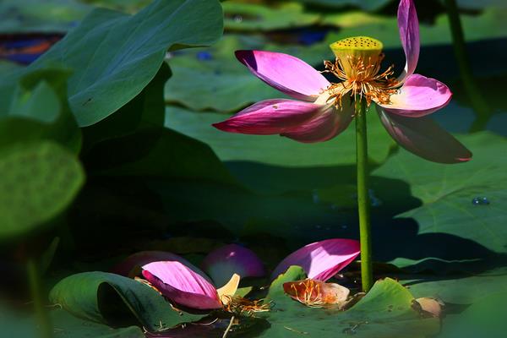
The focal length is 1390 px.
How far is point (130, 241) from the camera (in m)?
1.142
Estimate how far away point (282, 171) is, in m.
1.283
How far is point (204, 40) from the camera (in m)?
1.058
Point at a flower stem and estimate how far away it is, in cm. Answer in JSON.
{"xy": [363, 195], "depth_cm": 97.0}
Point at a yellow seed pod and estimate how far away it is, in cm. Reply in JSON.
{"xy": [357, 51], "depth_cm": 95.9}
